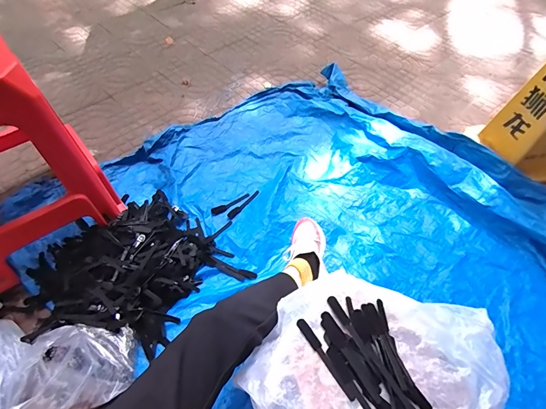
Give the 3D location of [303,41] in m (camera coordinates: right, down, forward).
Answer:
(0.155, -0.864, 1.798)

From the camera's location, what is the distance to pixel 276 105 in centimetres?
141.9

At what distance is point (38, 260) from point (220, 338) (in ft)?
2.178

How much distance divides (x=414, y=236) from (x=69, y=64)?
1550 mm

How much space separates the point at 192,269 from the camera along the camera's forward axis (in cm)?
89.7

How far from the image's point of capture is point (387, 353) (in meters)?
0.585

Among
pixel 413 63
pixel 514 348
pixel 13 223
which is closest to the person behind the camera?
pixel 13 223

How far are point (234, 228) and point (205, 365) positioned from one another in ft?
1.783

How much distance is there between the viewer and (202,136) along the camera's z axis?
1.253 metres

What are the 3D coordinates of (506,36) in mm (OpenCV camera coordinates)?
(1282, -930, 1978)

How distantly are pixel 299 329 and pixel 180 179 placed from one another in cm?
69.8

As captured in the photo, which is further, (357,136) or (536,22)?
(536,22)

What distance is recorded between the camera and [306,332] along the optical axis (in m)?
0.594

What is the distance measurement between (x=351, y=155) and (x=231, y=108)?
1.702 feet

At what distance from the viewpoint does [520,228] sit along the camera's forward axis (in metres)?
1.058

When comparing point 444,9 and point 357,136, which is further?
point 444,9

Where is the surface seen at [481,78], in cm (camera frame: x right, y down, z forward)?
(97.1, -59.0, 166.8)

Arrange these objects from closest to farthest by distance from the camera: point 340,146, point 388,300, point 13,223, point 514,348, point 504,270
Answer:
1. point 388,300
2. point 13,223
3. point 514,348
4. point 504,270
5. point 340,146

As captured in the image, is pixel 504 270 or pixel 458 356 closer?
pixel 458 356

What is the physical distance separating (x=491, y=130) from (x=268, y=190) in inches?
32.22

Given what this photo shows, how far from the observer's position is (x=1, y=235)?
728 millimetres

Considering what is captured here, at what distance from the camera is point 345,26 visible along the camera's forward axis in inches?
75.64

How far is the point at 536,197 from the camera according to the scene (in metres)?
1.172
